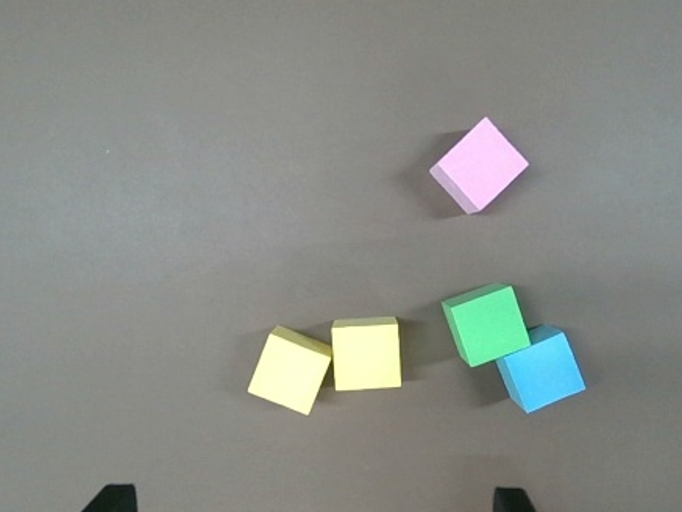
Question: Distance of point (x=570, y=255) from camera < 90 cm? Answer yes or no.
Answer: yes

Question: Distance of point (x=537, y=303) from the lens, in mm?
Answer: 623 mm

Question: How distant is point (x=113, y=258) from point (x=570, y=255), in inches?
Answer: 18.6 in

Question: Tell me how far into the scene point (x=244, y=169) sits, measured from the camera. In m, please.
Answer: 0.625 m

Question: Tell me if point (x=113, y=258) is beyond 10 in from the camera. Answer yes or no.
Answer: yes

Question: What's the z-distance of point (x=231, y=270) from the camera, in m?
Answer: 0.627 m

